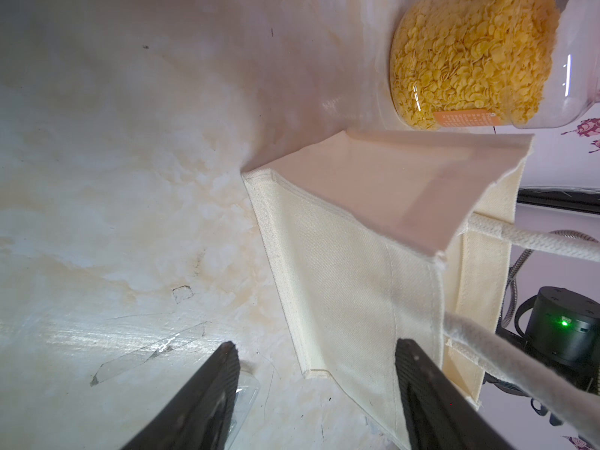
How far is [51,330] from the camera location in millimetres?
149

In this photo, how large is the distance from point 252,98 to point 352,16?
5.31 inches

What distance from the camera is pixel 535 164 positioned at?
2.152 ft

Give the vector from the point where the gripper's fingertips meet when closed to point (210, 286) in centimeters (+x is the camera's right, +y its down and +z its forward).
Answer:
(-7.4, -0.3, 10.4)

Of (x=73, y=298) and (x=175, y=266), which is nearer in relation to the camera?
(x=73, y=298)

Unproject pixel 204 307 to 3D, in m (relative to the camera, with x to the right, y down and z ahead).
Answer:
(-0.074, 0.059, 0.202)

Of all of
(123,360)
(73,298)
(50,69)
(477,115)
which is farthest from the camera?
(477,115)

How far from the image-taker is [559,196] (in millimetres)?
726

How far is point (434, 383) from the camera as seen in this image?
7.3 centimetres

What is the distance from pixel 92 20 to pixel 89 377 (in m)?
0.190

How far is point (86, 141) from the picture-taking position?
139mm

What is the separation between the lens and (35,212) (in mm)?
134

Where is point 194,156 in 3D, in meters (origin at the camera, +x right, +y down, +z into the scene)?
(-0.071, -0.044, 0.173)

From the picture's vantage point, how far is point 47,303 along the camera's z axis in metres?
0.145

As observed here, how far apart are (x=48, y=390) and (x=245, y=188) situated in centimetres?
16.0

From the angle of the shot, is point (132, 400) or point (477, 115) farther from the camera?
point (477, 115)

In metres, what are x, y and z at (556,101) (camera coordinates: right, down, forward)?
(0.222, -0.100, 0.202)

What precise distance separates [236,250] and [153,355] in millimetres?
87

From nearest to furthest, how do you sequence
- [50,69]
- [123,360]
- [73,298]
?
[50,69]
[73,298]
[123,360]

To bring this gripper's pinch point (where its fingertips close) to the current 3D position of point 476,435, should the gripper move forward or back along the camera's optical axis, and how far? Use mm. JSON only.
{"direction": "back", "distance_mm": 39}

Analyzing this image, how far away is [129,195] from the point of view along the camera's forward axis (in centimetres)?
15.6

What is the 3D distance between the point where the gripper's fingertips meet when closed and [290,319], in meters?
0.167

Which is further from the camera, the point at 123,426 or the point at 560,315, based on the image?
the point at 560,315

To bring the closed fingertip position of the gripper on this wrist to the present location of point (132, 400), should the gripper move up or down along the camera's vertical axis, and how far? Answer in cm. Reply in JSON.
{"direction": "down", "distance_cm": 6.6}

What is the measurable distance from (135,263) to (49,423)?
0.314 feet

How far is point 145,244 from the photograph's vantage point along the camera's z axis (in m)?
0.167

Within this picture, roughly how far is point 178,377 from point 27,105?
18.3 cm
